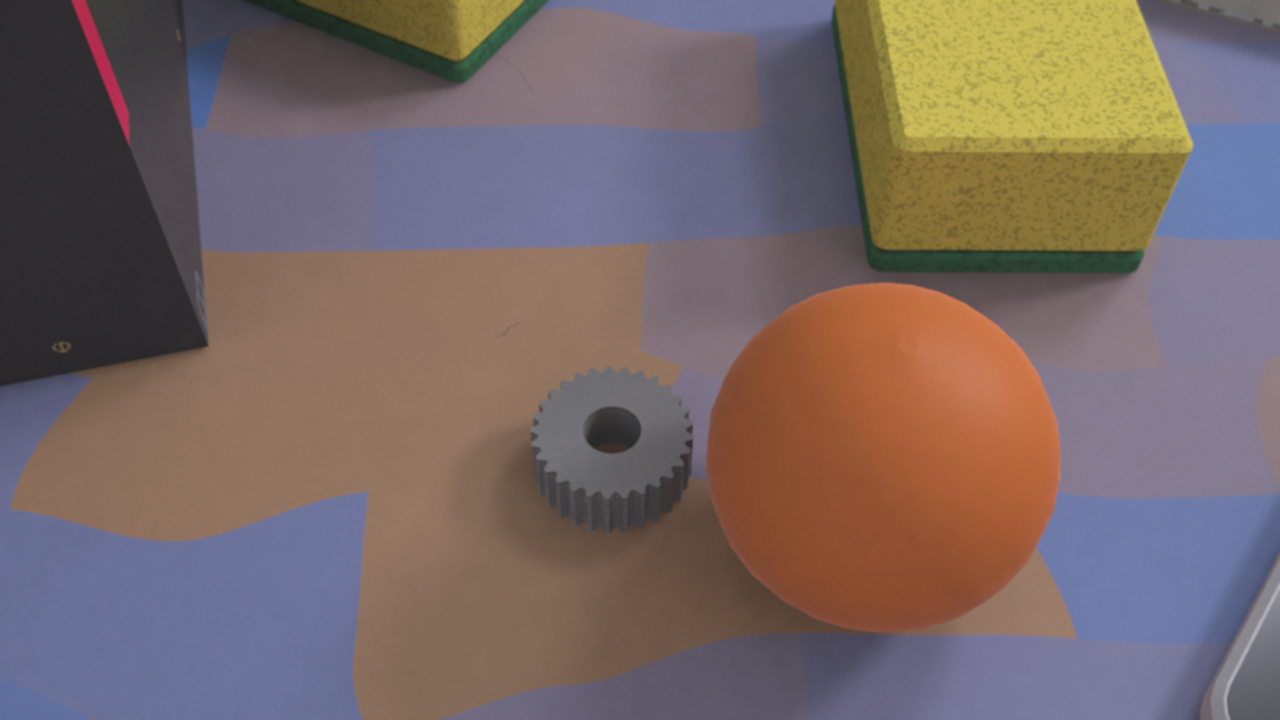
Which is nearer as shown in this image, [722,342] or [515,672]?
[515,672]

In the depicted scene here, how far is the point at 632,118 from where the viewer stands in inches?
12.10

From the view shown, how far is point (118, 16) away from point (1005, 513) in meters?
0.18

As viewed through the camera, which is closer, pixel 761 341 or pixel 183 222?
pixel 761 341

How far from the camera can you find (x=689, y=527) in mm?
236

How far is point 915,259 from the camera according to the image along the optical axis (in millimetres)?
272

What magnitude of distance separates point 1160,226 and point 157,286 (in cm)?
21.1

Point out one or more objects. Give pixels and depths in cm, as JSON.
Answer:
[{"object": "ball", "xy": [883, 457], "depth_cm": 18.4}, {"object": "gear", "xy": [612, 477], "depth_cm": 22.9}]

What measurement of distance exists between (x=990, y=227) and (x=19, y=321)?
7.51 inches

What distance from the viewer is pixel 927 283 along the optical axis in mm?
275

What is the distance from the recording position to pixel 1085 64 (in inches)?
10.34

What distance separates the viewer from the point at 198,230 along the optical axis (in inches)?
11.00

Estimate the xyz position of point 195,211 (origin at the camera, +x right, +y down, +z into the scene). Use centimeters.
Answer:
(-9.7, -3.2, 28.1)

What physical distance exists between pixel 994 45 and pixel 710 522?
0.12 meters

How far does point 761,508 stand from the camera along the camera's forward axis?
0.636ft

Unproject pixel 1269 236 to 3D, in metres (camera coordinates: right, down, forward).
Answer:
(0.139, -0.027, 0.284)

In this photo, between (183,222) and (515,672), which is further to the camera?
(183,222)

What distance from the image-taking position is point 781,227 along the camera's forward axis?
0.28m
